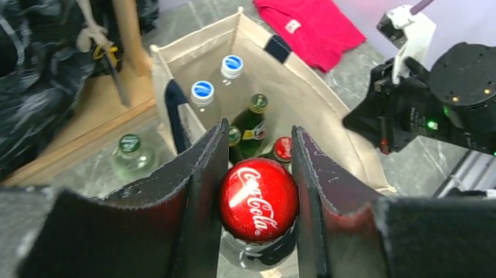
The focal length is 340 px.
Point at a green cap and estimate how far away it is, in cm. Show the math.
Pixel: (130, 143)
Endpoints: (119, 143), (140, 143)
Size in pixels = 140 - 119 = 21 px
Actual size ≈ 2.8 cm
Depth = focal length × actual size / size in pixels = 340 × 2.8 / 21 = 45.3 cm
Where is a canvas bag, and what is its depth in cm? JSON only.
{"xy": [301, 100], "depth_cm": 51.7}
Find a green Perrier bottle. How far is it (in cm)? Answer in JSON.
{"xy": [249, 121], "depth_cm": 54.5}
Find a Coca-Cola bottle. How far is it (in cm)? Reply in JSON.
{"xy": [258, 195], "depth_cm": 10.6}
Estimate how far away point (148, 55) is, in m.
0.667
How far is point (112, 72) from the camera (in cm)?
60.4
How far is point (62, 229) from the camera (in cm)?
3.7
